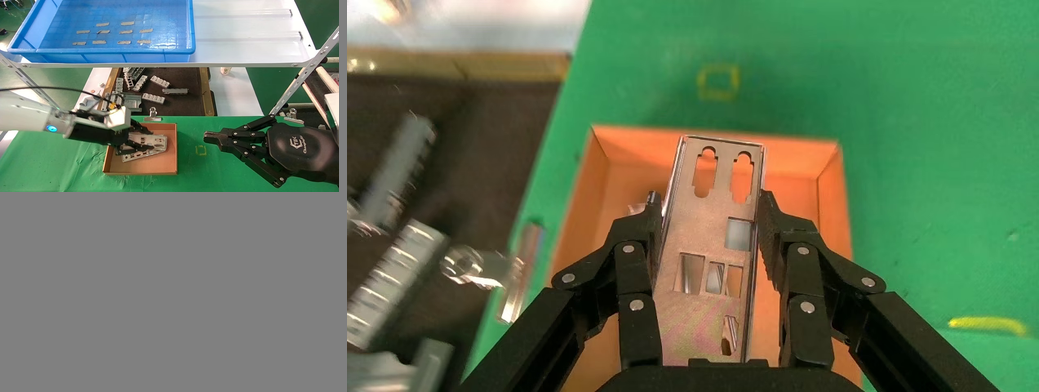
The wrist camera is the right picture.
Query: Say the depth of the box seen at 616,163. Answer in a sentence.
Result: The estimated depth of the box seen at 616,163 from the camera is 29.0 centimeters.
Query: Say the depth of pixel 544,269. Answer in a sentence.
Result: The estimated depth of pixel 544,269 from the camera is 27.0 centimeters.
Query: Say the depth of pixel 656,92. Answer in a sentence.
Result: The estimated depth of pixel 656,92 from the camera is 32.9 centimeters.
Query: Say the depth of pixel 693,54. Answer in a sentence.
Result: The estimated depth of pixel 693,54 from the camera is 34.3 centimeters.
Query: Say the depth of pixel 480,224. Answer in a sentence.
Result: The estimated depth of pixel 480,224 from the camera is 35.5 centimeters.
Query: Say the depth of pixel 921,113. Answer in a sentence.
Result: The estimated depth of pixel 921,113 from the camera is 30.4 centimeters.
